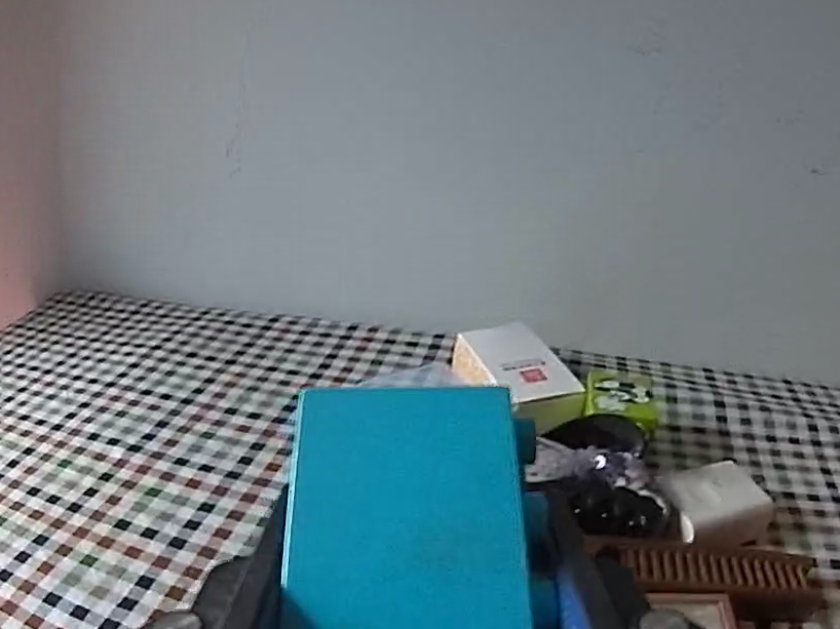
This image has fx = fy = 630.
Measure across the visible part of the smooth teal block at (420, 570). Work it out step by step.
Real size ≈ 3.7 cm
Opposite edges: (282, 570), (527, 570)
Apparent size = 527 − 282 = 245 px
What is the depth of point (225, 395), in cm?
33.0
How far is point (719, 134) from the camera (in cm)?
31.0
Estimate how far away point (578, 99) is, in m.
0.324
